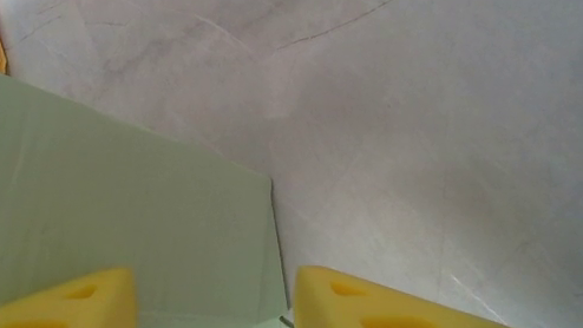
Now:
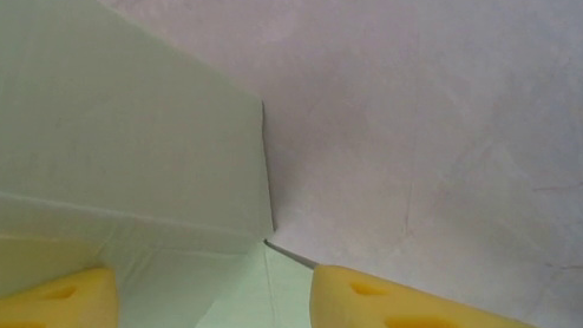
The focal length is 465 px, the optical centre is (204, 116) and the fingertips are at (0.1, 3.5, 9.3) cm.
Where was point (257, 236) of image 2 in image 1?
[270, 315]
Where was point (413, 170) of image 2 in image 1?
[442, 257]
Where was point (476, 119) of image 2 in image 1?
[509, 211]
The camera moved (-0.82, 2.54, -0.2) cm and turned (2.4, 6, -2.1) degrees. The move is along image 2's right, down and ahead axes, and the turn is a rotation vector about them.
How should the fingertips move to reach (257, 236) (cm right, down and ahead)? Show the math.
Same point in image 1: (270, 315)
Lens distortion: small
With the camera's turn undone = (270, 315) rotated by (-2.4, -6, 2.1) degrees = (214, 338)
Disparity in y = 338 - 236 = 102 px
Pixels from centre = 338 - 116 = 222 px
Depth = (focal length * move down - pixels from centre * move ahead) / disparity = (465 * 2.54 - 222 * (-0.2)) / 102 = (1181.1 - (-44.4)) / 102 = 1225.5 / 102 = 12.0 cm
Right of the camera = (x - centre x) * depth / focal length = (257 - 204) * 12.0 / 465 = 1.4 cm
Down from the camera = (y - centre y) * depth / focal length = (236 - 116) * 12.0 / 465 = 3.1 cm
Offset = (right, down, depth) - fingertips = (1.4, 3.1, 12.0) - (0.1, 3.5, 9.3) = (1.3, -0.4, 2.7) cm
Between the fingers? no
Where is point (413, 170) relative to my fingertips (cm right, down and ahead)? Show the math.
Same point in image 1: (442, 257)
Lens distortion: small
With the camera's turn undone = (442, 257) rotated by (-2.4, -6, 2.1) degrees = (381, 279)
Disparity in y = 279 - 170 = 109 px
Pixels from centre = 279 - 116 = 163 px
Depth = (focal length * move down - pixels from centre * move ahead) / disparity = (465 * 2.54 - 163 * (-0.2)) / 109 = (1181.1 - (-32.6)) / 109 = 1213.7 / 109 = 11.1 cm
Right of the camera = (x - centre x) * depth / focal length = (413 - 204) * 11.1 / 465 = 5.0 cm
Down from the camera = (y - centre y) * depth / focal length = (170 - 116) * 11.1 / 465 = 1.3 cm
Offset = (right, down, depth) - fingertips = (5.0, 1.3, 11.1) - (0.1, 3.5, 9.3) = (4.9, -2.2, 1.8) cm
Between the fingers? no
